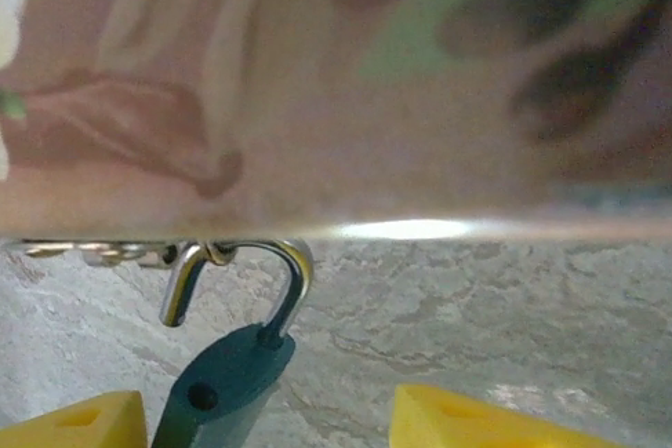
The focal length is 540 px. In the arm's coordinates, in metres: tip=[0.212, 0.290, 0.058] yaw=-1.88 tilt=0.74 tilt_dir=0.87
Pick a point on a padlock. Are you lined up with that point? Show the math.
Padlock: pixel (217, 397)
Going straight down, the gripper lands at: (270, 414)
Gap right in the image ≈ 0.006 m (measured in the arm's xy plane; from this camera angle, the point appears left of the landing spot)
Gap up in the image ≈ 0.012 m
Image right, in the arm's axes = (cos(yaw), sin(yaw)) = (cos(-1.88), sin(-1.88)) = (-0.304, -0.953)
Image up, in the arm's axes = (-sin(yaw), cos(yaw)) = (0.953, -0.304)
Move = gap right · image right + gap up · image up = 0.006 · (-0.304, -0.953) + 0.012 · (0.953, -0.304) = (0.010, -0.009) m
New position = tip + move = (0.212, 0.290) + (0.010, -0.009) = (0.222, 0.281) m
Distance to move = √(0.010² + (-0.009)²) = 0.013 m
Lined up (within 0.02 m)? 0.013 < 0.02, so yes
